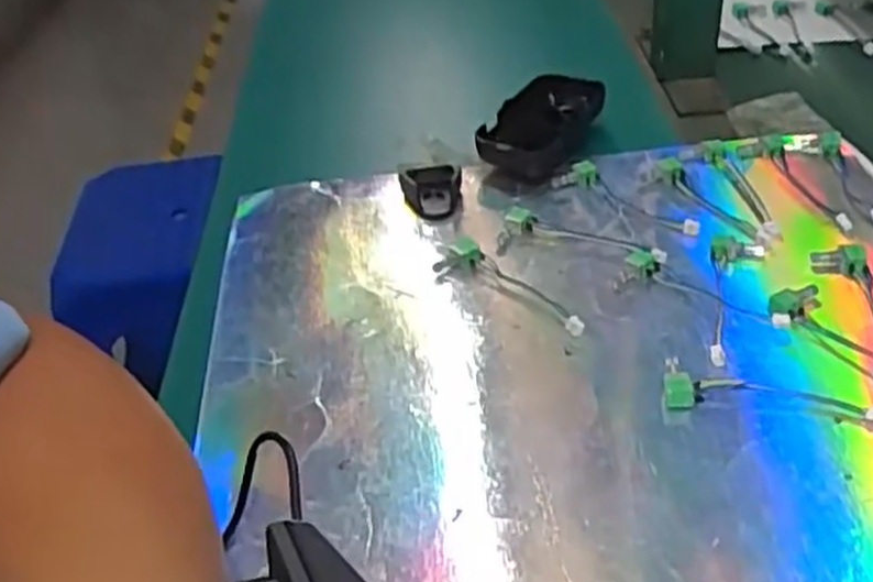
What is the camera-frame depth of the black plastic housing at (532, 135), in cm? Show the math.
Edge pixels: (502, 172), (597, 80)
Actual size across the line of sight ≈ 8.7 cm
Apparent size = √((597 − 502)² + (172 − 80)²) = 132 px
Focal length ≈ 880 px
Distance = focal length × actual size ÷ apparent size = 880 × 8.7 ÷ 132 = 58.0 cm
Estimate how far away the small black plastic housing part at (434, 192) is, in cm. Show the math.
Edge pixels: (398, 177), (462, 177)
Actual size across the line of sight ≈ 3.8 cm
Apparent size = 462 − 398 = 64 px
Distance = focal length × actual size ÷ apparent size = 880 × 3.8 ÷ 64 = 52.2 cm
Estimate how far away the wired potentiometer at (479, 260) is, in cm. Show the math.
Edge pixels: (435, 262), (585, 327)
Actual size across the line of sight ≈ 8.5 cm
Apparent size = √((585 − 435)² + (327 − 262)²) = 163 px
Distance = focal length × actual size ÷ apparent size = 880 × 8.5 ÷ 163 = 45.9 cm
